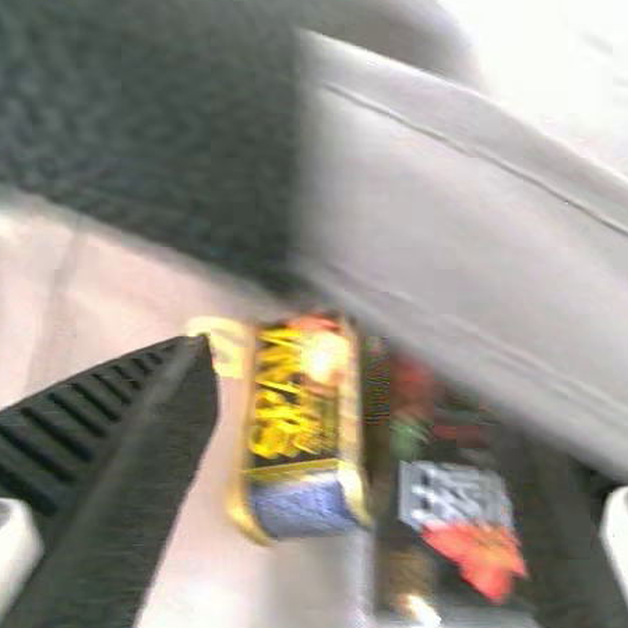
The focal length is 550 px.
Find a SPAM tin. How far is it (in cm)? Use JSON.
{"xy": [297, 484], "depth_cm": 20.9}
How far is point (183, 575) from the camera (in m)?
0.253
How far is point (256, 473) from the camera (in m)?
0.214
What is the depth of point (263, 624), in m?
0.241
